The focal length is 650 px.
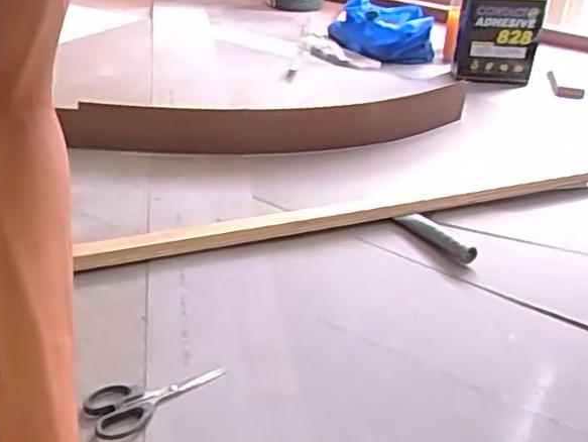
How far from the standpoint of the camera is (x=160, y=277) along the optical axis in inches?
30.91

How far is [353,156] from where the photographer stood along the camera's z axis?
1.225 metres

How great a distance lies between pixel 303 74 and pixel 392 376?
110.7 cm

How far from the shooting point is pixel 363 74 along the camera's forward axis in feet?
5.277

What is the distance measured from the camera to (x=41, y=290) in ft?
1.066

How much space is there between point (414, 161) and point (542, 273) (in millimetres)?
411

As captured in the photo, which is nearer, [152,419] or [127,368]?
[152,419]

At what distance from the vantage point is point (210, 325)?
70.6 cm

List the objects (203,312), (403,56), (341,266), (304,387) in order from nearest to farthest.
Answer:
(304,387), (203,312), (341,266), (403,56)

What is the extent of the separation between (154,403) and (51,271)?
1.017 feet

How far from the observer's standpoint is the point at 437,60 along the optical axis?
1.685m

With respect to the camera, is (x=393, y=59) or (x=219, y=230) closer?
(x=219, y=230)

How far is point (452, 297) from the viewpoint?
0.808 meters

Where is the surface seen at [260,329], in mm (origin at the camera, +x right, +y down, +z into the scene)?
(-36, 117, 706)

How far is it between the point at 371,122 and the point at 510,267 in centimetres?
45.6

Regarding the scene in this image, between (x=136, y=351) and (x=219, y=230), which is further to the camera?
(x=219, y=230)

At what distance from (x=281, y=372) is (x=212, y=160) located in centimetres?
51.6

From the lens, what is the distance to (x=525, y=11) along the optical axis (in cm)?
144.7

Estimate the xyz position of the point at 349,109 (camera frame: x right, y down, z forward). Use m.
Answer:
(0.109, -0.219, 1.285)

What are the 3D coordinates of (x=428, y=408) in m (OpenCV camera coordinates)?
(0.130, 0.181, 0.633)

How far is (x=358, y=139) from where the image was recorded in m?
1.284

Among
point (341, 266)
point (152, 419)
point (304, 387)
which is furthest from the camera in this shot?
point (341, 266)

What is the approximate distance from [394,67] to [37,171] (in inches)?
53.78
